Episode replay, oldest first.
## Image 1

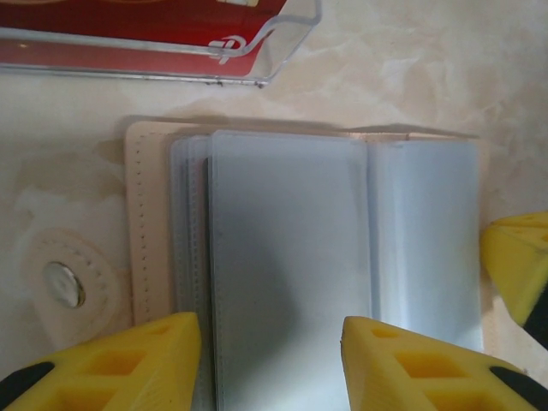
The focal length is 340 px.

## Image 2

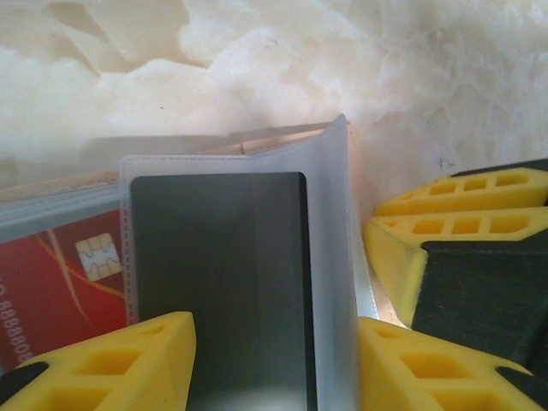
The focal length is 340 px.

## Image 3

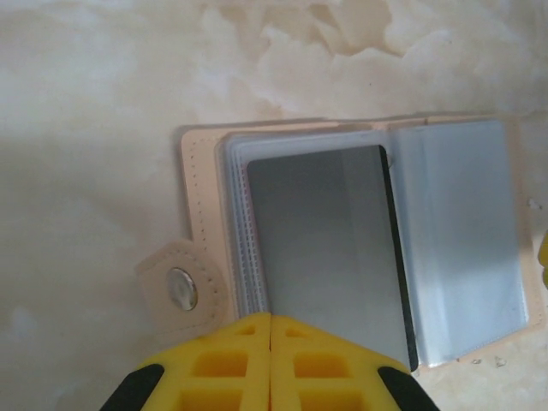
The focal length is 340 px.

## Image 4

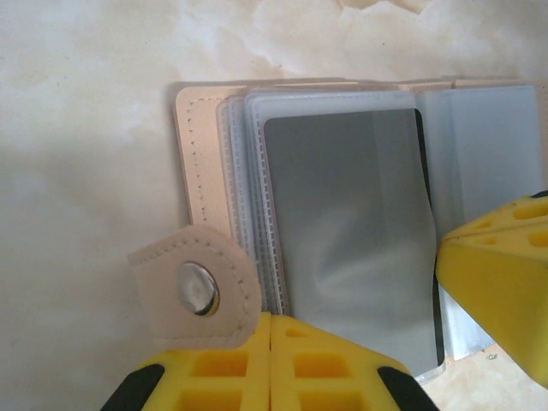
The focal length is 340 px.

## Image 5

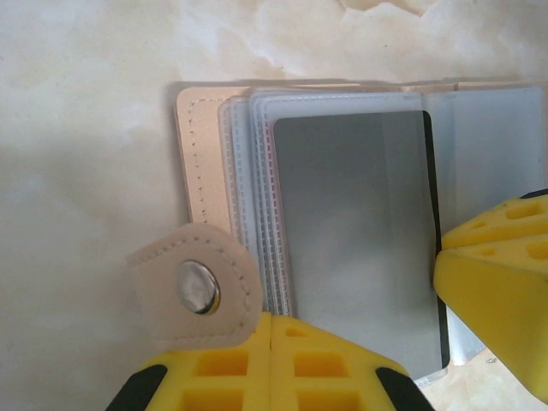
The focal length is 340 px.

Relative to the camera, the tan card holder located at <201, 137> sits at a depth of 3.6 inches.
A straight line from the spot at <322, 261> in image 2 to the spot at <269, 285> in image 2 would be 1.0 inches long.
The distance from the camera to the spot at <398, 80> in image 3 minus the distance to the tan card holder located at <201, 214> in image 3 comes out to 1.3 inches.
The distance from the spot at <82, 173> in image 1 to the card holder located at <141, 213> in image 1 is 0.7 inches.
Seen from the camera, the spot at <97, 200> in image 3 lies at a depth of 4.0 inches.
